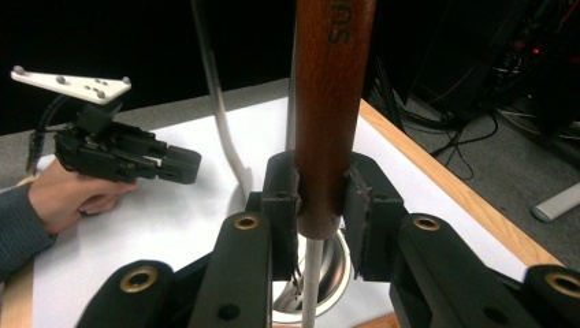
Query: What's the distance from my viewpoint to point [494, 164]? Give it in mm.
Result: I'd estimate 1408 mm.
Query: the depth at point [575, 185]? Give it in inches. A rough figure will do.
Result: About 53 in.
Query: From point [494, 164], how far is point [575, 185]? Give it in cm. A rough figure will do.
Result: My estimate is 34 cm.
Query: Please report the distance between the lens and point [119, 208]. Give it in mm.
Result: About 373 mm from the camera.
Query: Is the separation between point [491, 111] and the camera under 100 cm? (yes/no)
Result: no
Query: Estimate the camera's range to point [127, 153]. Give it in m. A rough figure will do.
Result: About 0.31 m from the camera.
